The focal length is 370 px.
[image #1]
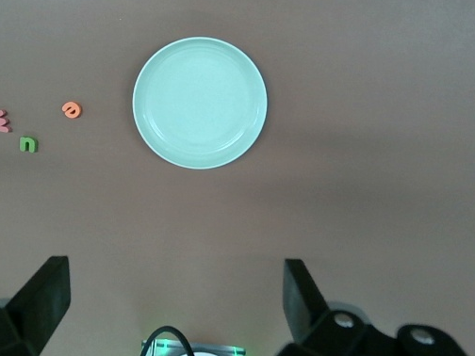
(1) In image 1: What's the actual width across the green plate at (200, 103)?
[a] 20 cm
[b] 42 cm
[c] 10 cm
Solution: [a]
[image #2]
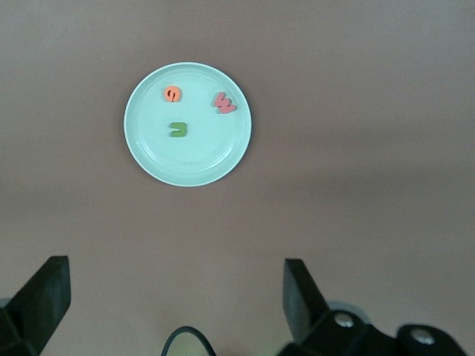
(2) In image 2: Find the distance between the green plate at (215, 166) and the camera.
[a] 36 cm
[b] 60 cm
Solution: [b]
